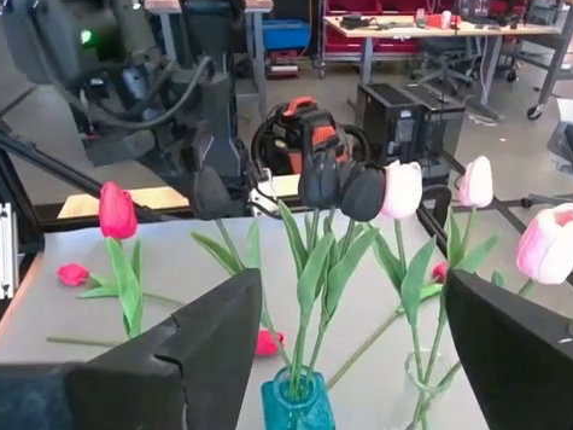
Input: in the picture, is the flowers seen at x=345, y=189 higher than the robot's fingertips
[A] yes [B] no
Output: [A]
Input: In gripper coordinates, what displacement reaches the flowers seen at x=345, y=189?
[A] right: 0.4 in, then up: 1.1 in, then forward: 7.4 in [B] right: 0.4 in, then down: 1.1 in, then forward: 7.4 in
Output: [B]
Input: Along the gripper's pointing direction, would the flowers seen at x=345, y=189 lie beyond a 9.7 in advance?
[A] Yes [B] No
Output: [B]
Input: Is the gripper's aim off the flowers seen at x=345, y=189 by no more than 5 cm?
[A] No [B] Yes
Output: [B]
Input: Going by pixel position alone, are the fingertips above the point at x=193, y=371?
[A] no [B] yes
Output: [B]
